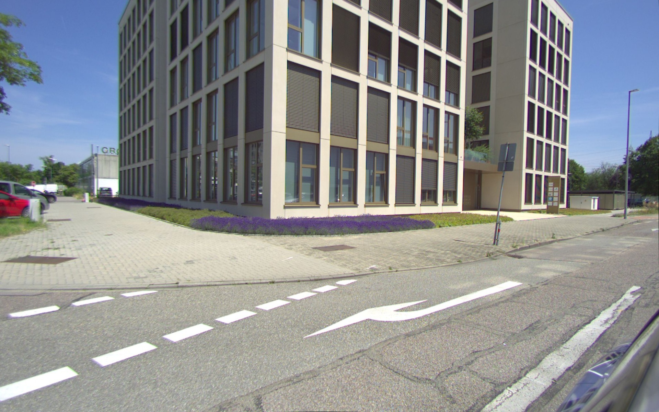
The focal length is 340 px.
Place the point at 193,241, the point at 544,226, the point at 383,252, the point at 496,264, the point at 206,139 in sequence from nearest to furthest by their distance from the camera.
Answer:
the point at 496,264, the point at 383,252, the point at 193,241, the point at 544,226, the point at 206,139

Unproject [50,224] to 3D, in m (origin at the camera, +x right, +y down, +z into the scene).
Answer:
(-11.61, 0.89, 14.43)

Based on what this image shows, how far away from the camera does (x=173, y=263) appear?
765cm

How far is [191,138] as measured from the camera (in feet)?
77.8

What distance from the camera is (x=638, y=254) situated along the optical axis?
993 centimetres

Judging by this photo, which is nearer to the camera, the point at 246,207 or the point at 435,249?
the point at 435,249

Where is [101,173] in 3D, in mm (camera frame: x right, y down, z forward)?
(-39993, -4830, 60889)

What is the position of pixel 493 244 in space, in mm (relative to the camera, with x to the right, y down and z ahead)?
(5736, 1407, 11609)

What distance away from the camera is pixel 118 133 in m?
45.7

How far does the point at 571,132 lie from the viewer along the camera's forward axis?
42.5 meters

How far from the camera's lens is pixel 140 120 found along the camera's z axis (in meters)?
35.5

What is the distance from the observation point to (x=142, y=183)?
3558 cm

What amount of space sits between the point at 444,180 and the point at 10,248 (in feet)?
76.6

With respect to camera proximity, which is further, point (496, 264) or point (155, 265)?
point (496, 264)

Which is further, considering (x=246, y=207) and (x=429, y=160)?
(x=429, y=160)

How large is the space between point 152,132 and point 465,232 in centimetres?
2869

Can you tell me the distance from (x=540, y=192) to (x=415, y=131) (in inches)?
924

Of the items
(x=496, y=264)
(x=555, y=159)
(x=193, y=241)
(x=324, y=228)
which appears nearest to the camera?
(x=496, y=264)

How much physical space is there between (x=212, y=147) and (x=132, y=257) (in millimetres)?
13633

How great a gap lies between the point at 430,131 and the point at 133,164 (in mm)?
31933

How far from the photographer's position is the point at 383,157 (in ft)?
68.7

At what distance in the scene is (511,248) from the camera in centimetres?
1113

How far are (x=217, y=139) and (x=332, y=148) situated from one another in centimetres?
688
